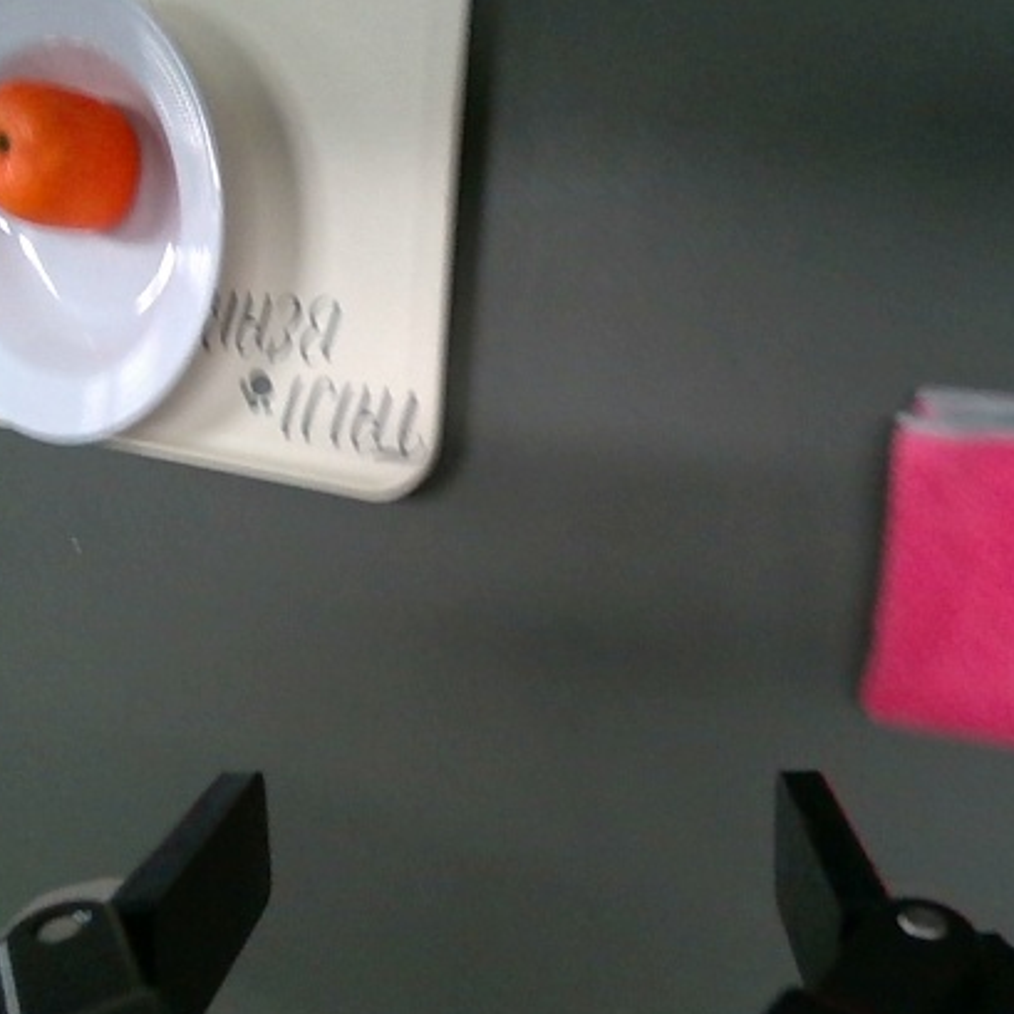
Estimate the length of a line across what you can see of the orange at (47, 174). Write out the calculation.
Actual span ≈ 6.6 cm
Opposite edges: (35, 225), (70, 88)
Span in pixels = √((70 − 35)² + (225 − 88)²) = 141 px
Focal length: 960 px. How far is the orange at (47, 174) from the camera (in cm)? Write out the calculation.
Distance from the camera = focal length × actual span ÷ span in pixels = 960 × 6.6 ÷ 141 = 44.9 cm
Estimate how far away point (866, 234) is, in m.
0.350
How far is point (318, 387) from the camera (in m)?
0.453
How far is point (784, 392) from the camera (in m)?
0.369
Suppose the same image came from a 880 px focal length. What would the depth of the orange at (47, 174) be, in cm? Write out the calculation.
Distance from the camera = focal length × actual span ÷ span in pixels = 880 × 6.6 ÷ 141 = 41.2 cm
